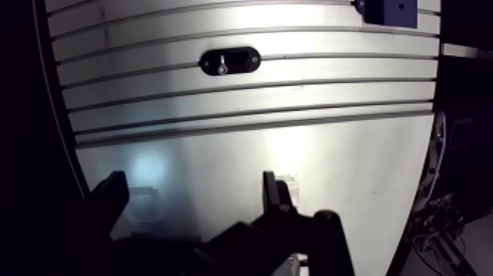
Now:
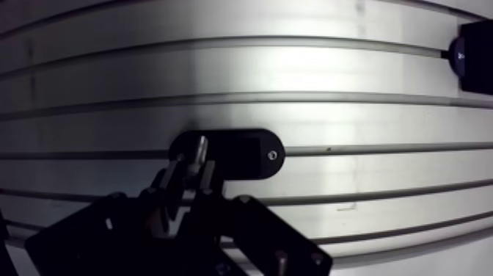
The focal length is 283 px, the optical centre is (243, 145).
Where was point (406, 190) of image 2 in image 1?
[333, 80]
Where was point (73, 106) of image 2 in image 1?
[138, 43]
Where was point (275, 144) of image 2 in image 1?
[256, 54]
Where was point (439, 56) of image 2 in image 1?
[349, 4]
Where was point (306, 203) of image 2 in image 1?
[274, 86]
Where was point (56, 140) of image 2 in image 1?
[126, 65]
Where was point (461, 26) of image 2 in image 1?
out of view
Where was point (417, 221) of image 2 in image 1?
[344, 99]
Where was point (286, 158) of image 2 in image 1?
[261, 61]
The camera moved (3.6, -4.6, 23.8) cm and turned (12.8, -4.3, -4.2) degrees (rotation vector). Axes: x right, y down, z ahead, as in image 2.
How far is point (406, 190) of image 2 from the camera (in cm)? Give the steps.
In image 1: (333, 80)
Lens distortion: too large to triangulate
Estimated depth: about 26.8 cm
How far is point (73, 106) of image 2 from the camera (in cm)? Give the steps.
In image 1: (138, 43)
Lens distortion: too large to triangulate
Estimated depth: about 25.3 cm
